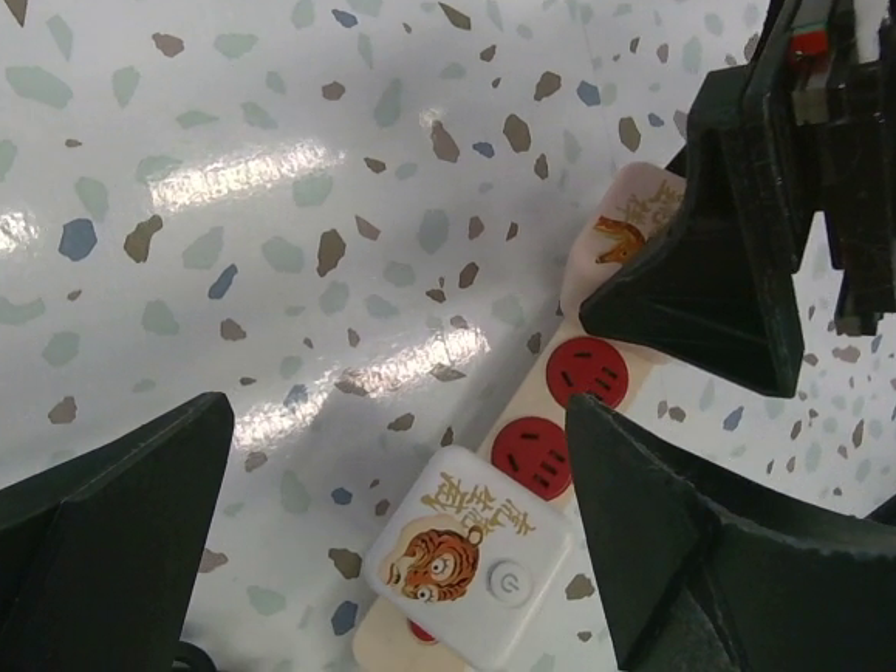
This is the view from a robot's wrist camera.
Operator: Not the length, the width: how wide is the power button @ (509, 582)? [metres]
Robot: About 0.015m
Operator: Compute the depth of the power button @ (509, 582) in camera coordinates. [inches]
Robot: About 7.6in
